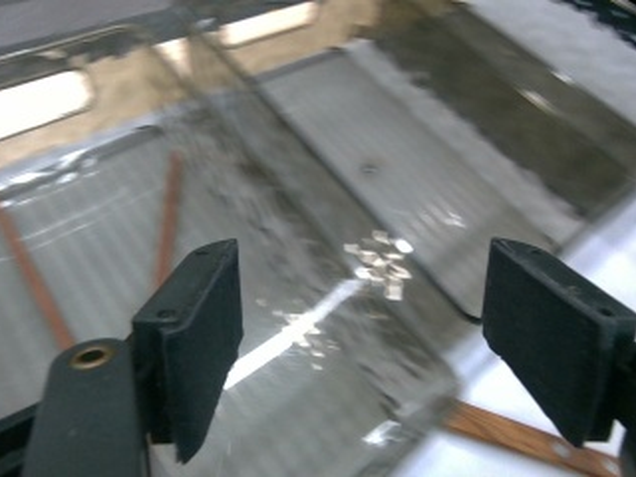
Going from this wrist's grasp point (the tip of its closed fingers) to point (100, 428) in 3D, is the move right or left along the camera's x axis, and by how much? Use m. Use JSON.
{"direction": "left", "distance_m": 0.039}

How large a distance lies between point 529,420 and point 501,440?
0.097 ft

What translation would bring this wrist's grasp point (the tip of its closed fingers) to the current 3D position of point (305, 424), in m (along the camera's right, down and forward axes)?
(-0.019, 0.085, 0.101)

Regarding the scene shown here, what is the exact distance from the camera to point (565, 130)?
25.9 centimetres

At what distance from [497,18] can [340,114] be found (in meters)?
0.24

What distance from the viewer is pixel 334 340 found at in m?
0.24

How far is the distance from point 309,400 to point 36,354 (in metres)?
0.14

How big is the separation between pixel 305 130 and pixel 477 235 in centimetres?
14.8

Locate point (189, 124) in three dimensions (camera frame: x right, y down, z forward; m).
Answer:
(-0.074, -0.066, 0.253)

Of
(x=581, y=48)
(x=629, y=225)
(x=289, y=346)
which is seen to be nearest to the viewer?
(x=289, y=346)

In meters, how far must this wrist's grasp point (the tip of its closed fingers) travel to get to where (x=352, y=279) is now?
0.07

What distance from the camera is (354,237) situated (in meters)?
0.22

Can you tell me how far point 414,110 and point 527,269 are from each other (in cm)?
29.4

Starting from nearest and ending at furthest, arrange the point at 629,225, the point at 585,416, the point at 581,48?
the point at 585,416
the point at 629,225
the point at 581,48

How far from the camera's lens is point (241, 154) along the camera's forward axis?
0.708 ft

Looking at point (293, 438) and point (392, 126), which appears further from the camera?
point (392, 126)

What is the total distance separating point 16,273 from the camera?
0.24 m

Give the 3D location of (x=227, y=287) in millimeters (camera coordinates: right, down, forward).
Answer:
(-19, 10, 90)

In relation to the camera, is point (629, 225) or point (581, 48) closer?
point (629, 225)

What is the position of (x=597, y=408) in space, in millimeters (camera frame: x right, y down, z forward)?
(46, 28, 69)

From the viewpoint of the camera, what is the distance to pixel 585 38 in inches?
15.35

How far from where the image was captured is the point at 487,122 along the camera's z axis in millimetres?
304

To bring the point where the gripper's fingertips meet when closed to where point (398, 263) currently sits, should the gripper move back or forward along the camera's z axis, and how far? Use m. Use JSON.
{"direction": "forward", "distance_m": 0.083}

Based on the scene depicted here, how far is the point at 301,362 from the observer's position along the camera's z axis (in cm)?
23.1

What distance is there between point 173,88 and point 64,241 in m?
0.11

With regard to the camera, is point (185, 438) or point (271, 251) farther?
point (271, 251)

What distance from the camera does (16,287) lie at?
23.3 cm
